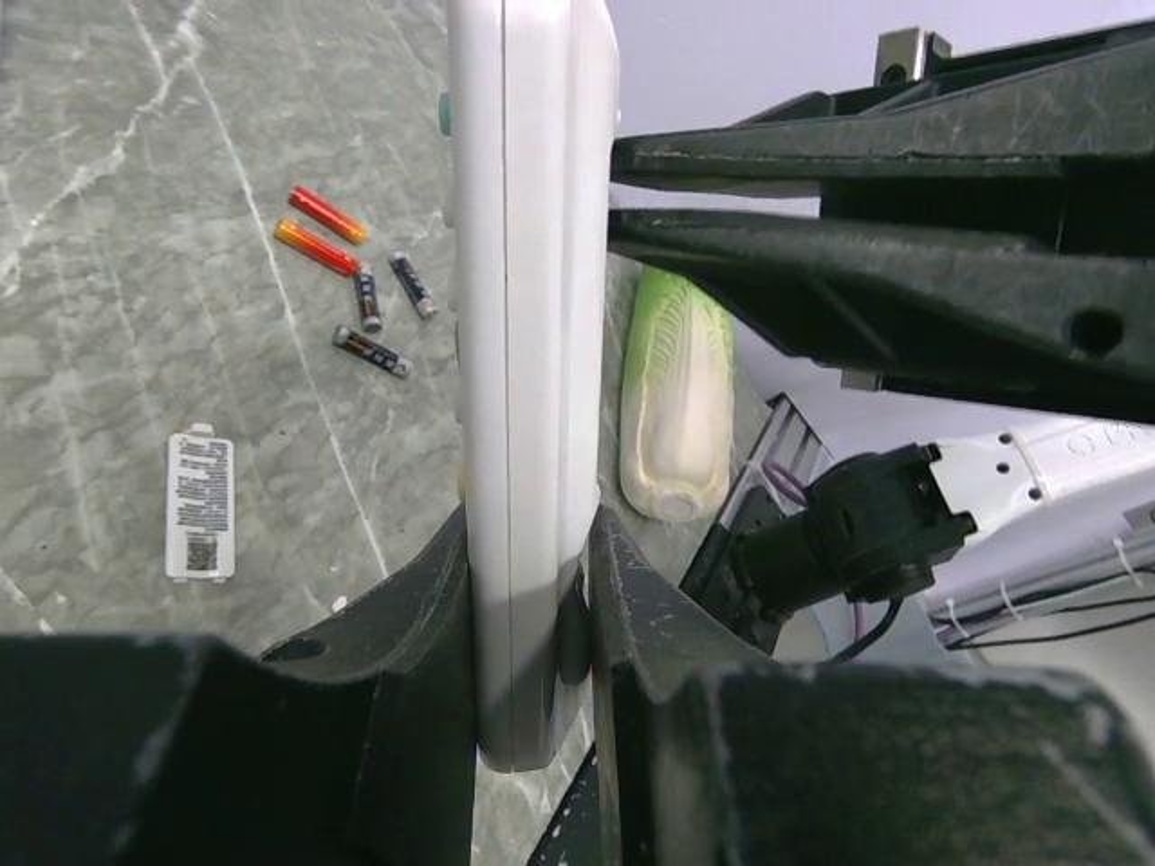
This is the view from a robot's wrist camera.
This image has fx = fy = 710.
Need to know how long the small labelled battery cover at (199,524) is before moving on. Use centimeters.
6 cm or so.
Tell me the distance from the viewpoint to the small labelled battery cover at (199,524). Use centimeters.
26 cm, roughly.
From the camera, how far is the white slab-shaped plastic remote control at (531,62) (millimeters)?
About 78 mm.
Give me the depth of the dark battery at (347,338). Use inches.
That's 14 in.
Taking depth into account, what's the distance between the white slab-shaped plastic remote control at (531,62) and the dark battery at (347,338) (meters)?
Just about 0.30 m.
